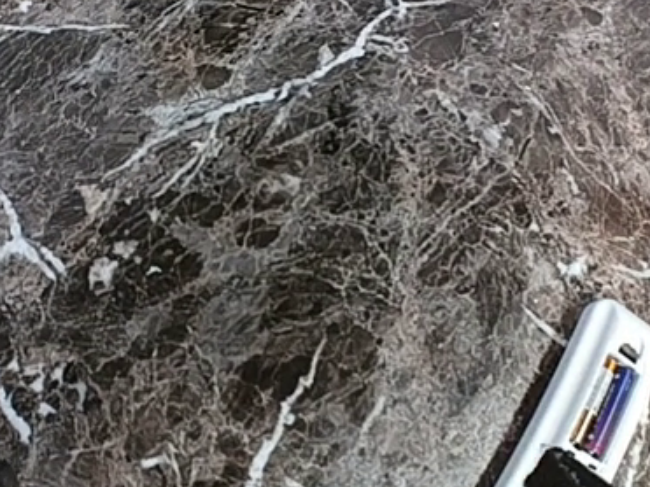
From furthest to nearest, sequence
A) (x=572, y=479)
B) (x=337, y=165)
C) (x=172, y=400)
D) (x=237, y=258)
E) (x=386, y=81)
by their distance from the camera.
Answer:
(x=386, y=81)
(x=337, y=165)
(x=237, y=258)
(x=172, y=400)
(x=572, y=479)

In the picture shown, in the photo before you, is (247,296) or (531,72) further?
(531,72)

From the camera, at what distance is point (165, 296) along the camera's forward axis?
24.7cm

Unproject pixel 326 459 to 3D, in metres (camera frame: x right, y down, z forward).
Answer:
(0.002, 0.089, 0.238)

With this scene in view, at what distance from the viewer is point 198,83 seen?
0.282 meters

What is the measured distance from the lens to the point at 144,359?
0.238m

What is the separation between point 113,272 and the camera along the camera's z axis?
24.6 centimetres

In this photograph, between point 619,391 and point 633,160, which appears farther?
point 633,160

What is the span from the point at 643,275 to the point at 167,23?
28.5cm

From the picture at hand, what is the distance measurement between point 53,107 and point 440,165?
0.192 meters

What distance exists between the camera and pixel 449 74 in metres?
0.309

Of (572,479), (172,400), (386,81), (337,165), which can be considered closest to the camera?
(572,479)

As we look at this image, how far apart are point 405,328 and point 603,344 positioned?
9.3cm

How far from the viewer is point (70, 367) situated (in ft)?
0.757

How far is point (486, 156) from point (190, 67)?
0.156 m

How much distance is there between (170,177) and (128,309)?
6.3 cm

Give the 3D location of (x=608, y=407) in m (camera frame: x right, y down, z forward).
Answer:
(0.129, 0.076, 0.246)

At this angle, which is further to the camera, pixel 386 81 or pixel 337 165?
pixel 386 81

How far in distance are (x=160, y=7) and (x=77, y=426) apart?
0.213m

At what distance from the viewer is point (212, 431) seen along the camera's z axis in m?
0.234

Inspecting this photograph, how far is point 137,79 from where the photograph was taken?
0.908 ft

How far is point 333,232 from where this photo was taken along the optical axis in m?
0.270

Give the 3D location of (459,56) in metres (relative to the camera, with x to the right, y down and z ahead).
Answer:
(0.076, -0.101, 0.314)
